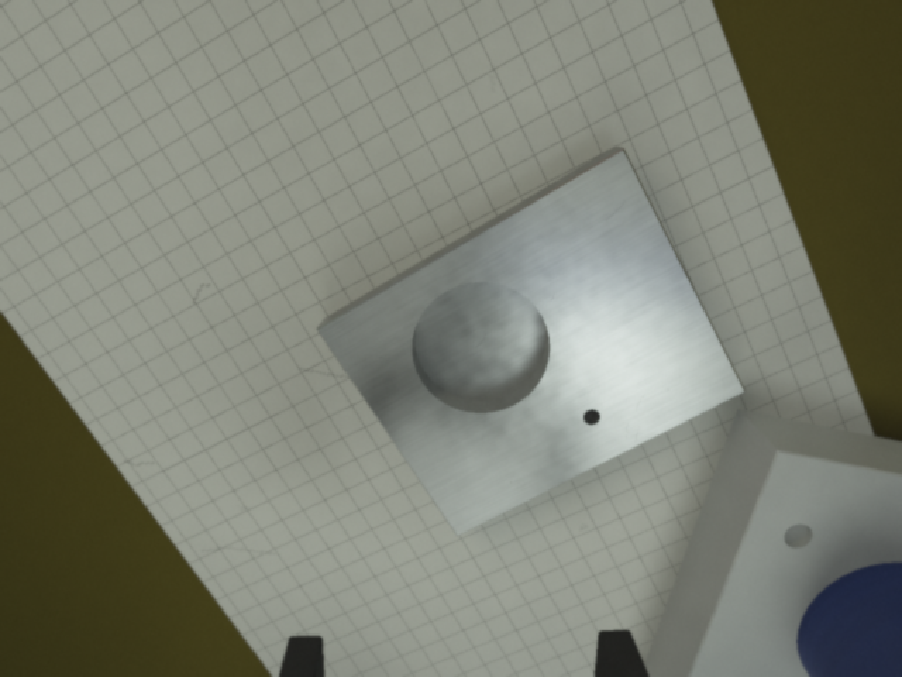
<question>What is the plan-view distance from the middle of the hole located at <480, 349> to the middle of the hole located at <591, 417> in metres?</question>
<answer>0.04</answer>
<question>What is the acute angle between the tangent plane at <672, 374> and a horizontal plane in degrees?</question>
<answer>0</answer>
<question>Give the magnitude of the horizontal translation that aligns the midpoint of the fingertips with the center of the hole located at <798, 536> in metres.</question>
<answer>0.09</answer>
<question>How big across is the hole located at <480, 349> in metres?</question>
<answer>0.04</answer>
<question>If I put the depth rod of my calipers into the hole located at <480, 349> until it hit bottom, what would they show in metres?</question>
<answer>0.01</answer>
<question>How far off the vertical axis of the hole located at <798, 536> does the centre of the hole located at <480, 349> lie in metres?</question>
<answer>0.10</answer>
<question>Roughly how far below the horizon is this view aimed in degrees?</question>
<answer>73</answer>
